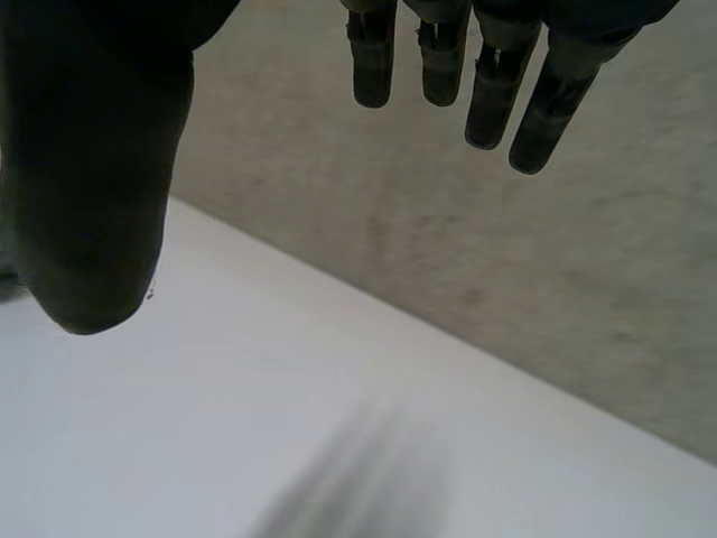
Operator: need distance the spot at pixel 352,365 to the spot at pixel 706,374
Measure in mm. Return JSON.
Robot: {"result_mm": 458}
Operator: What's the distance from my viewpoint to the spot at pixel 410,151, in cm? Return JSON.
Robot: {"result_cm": 67.1}
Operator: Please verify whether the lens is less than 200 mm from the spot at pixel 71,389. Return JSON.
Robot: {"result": false}
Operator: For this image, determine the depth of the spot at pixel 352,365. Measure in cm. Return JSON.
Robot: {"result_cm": 51.7}
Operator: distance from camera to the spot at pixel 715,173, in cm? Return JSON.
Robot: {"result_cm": 52.6}
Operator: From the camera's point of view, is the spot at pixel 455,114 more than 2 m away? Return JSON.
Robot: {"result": false}
